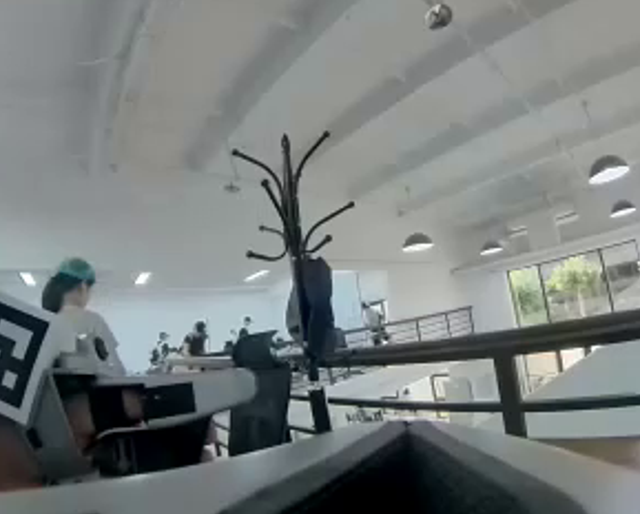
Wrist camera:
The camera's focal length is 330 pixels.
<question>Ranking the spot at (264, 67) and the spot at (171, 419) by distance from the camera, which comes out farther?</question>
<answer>The spot at (264, 67)</answer>
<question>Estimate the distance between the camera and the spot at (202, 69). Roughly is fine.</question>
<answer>About 3.3 metres</answer>
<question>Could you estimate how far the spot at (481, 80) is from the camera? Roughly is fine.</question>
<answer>About 3.5 metres</answer>
